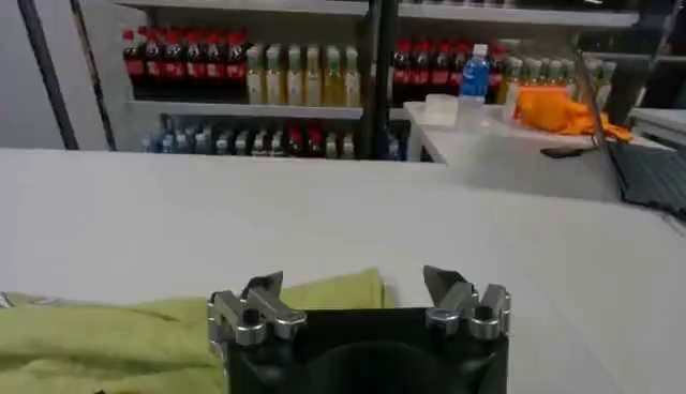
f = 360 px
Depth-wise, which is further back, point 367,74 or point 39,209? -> point 367,74
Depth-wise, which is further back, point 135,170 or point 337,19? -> point 337,19
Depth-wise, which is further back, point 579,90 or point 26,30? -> point 26,30
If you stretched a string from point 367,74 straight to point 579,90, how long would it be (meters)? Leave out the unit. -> 0.80
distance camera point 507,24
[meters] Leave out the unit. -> 1.49
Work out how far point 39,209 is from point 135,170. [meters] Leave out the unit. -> 0.15
